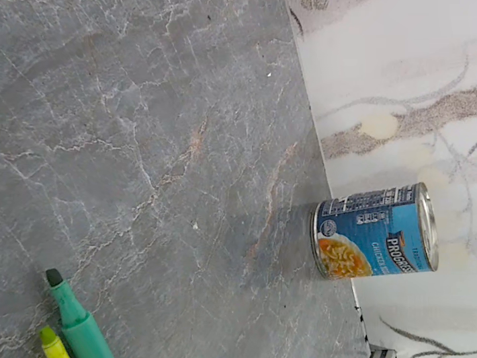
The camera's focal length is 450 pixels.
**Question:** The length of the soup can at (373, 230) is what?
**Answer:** 11.7cm

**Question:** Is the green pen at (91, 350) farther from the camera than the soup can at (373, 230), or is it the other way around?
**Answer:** the soup can

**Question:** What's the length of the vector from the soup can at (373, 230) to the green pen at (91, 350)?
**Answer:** 31.1cm

